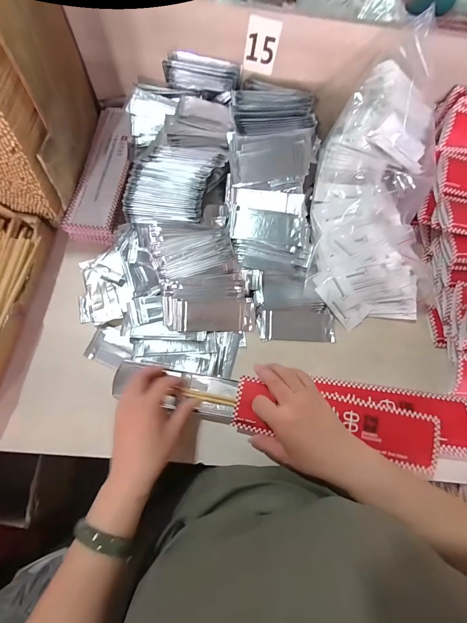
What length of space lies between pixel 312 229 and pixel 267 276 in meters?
0.11

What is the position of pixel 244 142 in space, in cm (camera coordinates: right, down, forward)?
(1.7, -26.9, 45.2)

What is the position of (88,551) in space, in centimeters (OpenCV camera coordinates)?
(-14.6, 24.2, 28.6)

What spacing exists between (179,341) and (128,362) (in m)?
0.08

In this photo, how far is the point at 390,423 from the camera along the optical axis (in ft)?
1.27

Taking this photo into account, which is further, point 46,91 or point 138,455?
point 46,91

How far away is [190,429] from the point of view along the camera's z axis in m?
0.40

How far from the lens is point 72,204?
0.48 m

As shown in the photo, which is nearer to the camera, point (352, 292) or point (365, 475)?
point (365, 475)

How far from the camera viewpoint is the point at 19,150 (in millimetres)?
368

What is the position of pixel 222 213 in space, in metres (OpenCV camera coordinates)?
(-0.020, -0.168, 0.486)

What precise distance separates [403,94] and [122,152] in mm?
455

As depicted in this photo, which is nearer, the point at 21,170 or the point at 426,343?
the point at 21,170

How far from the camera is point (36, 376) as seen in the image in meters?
0.41

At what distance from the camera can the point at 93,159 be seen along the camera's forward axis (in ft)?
1.67

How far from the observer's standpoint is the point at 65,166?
0.45 meters

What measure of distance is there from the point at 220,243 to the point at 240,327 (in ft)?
0.45

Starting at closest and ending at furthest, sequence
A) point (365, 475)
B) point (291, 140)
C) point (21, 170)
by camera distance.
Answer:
point (365, 475), point (21, 170), point (291, 140)

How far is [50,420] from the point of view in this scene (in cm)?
39.8

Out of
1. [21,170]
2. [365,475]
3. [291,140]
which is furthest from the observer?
[291,140]

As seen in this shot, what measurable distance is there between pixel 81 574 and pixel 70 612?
2.5 cm

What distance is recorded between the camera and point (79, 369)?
1.392 feet

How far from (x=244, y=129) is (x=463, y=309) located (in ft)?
1.47
